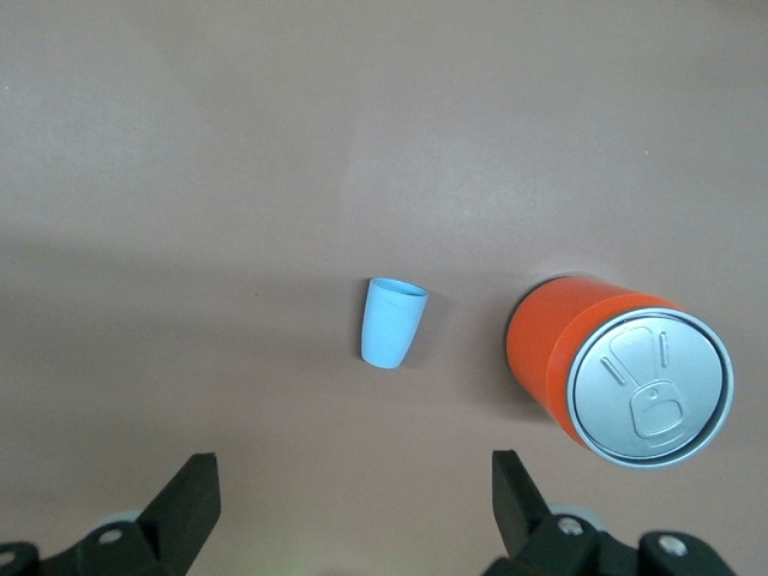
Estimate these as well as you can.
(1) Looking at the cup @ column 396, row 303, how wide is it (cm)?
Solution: 7.0 cm
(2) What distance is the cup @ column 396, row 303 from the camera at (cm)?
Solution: 58.0 cm
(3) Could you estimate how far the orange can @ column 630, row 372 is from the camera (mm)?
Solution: 446 mm
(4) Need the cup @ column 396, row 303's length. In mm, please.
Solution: 119 mm
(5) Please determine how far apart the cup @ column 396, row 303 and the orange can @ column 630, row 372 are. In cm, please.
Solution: 26.8 cm
